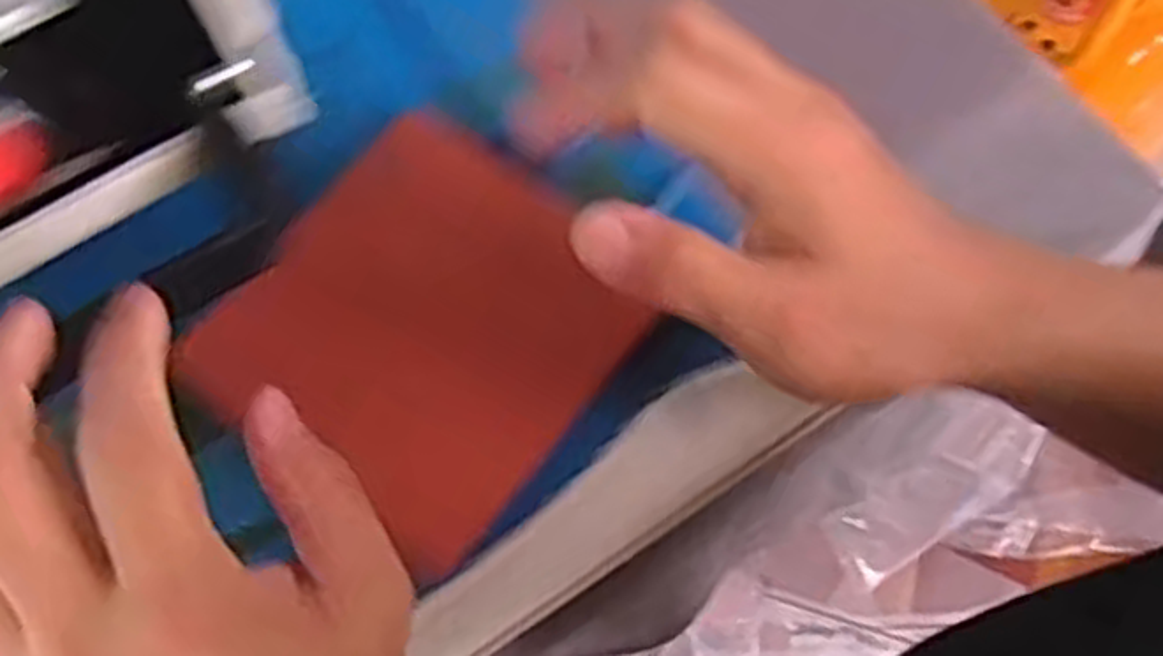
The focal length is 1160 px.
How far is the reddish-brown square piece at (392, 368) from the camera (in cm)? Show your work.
Edges: (463, 130), (227, 424)
Real size ~ 13.5 cm
Apparent size = sqrt((463 - 227)**2 + (424 - 130)**2) = 377 px
Depth = focal length * real size / apparent size = 1160 * 13.5 / 377 = 41.5 cm
